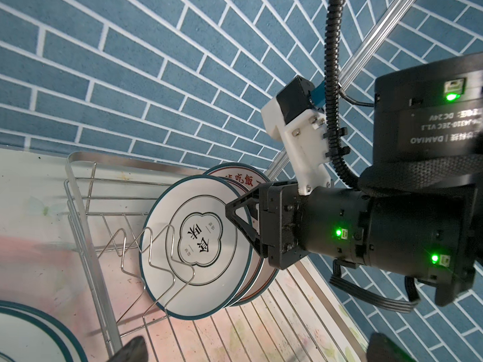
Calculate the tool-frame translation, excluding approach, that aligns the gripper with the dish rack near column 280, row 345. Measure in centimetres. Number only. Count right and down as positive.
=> +4.6, +29.8
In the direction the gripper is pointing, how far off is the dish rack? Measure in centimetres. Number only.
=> 20.7
